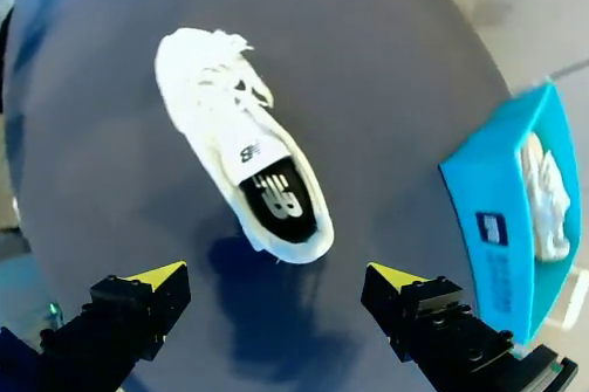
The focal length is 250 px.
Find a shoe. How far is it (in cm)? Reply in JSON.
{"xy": [218, 100], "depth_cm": 20.6}
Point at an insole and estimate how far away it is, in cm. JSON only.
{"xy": [278, 197], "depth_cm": 25.1}
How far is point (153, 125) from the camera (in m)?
0.279
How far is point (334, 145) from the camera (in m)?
0.297
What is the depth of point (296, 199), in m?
0.250
